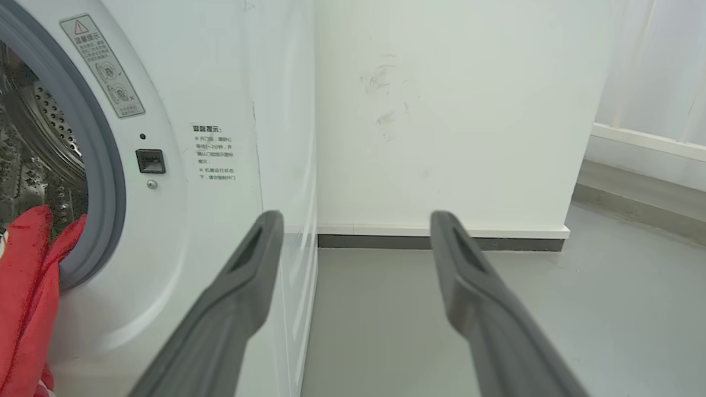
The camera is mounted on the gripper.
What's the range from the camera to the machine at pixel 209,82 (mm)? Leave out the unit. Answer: 285
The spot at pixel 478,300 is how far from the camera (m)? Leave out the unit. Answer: 0.083
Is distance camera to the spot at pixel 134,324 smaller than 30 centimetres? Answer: nope
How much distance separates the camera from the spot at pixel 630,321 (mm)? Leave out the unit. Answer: 838
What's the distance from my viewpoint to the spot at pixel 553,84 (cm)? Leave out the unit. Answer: 87.2
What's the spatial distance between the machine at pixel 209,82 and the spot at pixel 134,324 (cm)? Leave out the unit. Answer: 29.5
